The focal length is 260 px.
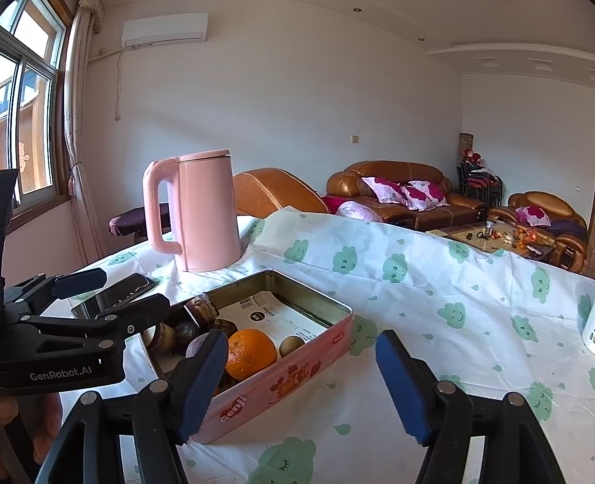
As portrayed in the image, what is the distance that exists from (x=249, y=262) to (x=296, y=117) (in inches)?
96.57

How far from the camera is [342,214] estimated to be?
1551 millimetres

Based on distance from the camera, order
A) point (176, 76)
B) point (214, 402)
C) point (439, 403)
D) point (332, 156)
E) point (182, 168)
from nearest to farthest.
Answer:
point (439, 403) → point (214, 402) → point (182, 168) → point (176, 76) → point (332, 156)

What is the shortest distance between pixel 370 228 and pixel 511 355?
1.113 ft

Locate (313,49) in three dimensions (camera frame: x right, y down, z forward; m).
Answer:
(0.168, -2.171, 2.343)

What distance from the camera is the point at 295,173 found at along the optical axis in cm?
268.9

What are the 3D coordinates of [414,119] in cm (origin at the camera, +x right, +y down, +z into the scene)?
(164.5, -179.0, 317.9)

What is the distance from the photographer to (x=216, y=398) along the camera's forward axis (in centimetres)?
15.5

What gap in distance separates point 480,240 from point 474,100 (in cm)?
359.1

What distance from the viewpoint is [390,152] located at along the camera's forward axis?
10.300 ft

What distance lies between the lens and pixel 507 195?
3175mm

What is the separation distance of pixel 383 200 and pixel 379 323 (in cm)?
224.6

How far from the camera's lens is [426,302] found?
1.142 feet

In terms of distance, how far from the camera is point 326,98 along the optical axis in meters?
2.587

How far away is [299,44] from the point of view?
7.444 feet

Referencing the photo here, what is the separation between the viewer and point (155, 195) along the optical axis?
376mm

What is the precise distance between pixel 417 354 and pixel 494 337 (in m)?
0.123

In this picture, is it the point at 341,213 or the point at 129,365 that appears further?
the point at 341,213

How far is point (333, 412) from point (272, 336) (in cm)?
12.4

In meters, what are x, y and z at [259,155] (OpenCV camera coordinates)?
(-0.379, -0.856, 2.473)

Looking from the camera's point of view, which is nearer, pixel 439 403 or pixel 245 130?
pixel 439 403

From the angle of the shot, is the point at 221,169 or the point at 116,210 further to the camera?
the point at 116,210

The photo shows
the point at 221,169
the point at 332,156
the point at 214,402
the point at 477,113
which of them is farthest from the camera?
the point at 477,113
